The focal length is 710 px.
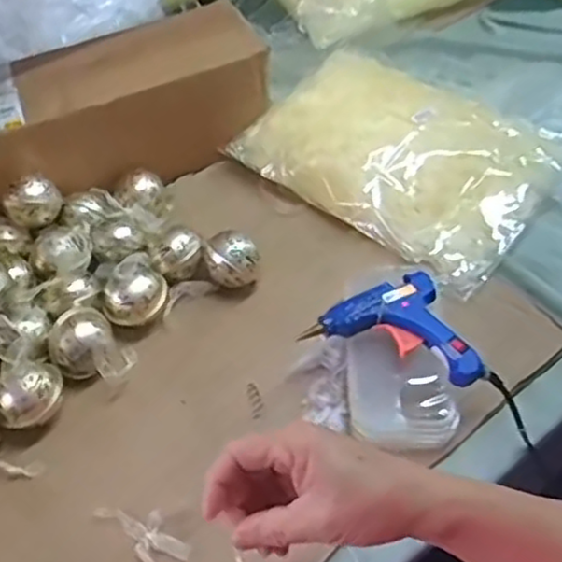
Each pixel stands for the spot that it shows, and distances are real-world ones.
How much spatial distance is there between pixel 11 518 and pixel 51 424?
86 mm

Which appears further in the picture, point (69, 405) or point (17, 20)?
point (17, 20)

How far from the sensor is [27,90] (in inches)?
27.42

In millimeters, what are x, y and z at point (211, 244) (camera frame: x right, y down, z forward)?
(-67, -35, 679)

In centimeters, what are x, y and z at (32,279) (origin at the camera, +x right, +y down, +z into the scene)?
(-23.7, -0.1, 66.2)

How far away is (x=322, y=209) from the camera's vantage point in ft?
2.478

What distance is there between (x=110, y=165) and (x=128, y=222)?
0.092 m

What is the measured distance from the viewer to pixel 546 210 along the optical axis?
0.766 m

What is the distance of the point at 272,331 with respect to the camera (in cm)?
66.4

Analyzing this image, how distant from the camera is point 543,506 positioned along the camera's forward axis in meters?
0.425

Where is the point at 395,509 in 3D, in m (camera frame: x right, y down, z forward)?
(0.061, 0.122, 0.387)

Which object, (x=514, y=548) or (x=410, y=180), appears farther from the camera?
(x=410, y=180)

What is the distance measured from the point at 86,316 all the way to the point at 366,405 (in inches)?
10.09

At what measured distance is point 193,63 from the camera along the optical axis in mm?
737

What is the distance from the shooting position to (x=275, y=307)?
0.684 metres

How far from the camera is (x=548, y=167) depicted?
777mm

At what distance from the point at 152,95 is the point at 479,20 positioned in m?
0.554

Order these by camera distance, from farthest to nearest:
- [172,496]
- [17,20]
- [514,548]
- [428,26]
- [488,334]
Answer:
[428,26]
[17,20]
[488,334]
[172,496]
[514,548]

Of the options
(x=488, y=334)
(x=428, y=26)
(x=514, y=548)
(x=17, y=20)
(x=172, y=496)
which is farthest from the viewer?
(x=428, y=26)

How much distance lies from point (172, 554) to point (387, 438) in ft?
0.633

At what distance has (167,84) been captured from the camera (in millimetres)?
714

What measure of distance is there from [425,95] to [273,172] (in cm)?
18.8

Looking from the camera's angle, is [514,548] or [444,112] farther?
[444,112]
